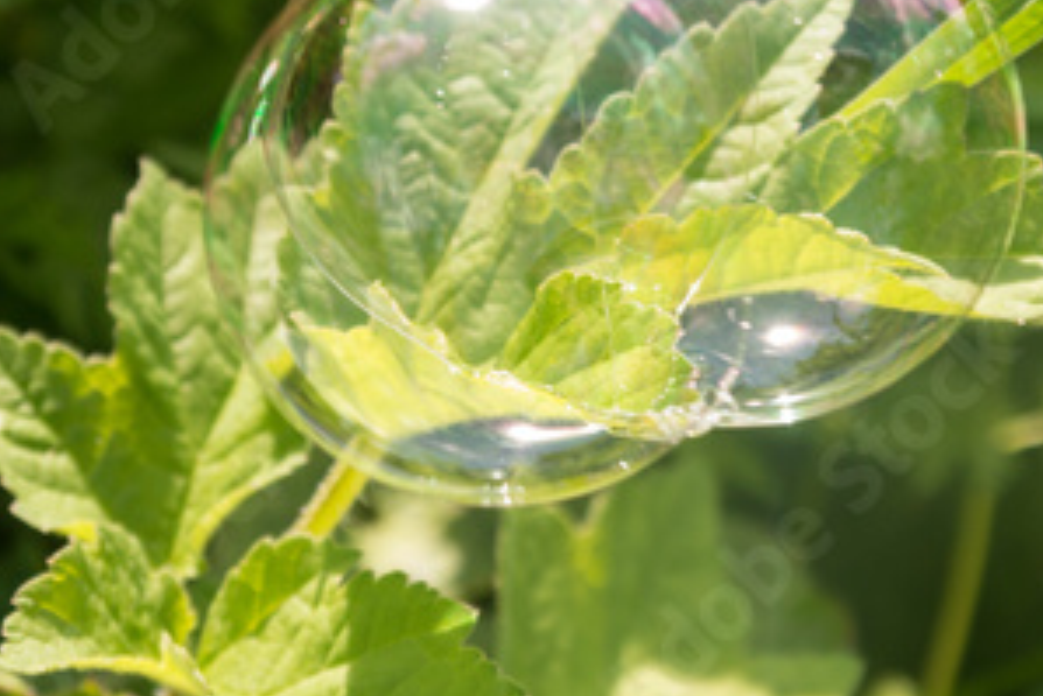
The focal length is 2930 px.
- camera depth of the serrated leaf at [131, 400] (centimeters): 27.9
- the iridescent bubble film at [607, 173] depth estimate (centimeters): 26.5
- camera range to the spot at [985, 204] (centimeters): 26.4
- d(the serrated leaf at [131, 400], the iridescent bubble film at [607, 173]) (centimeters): 5.3
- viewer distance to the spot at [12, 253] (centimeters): 35.8
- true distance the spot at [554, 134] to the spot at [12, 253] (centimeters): 11.6
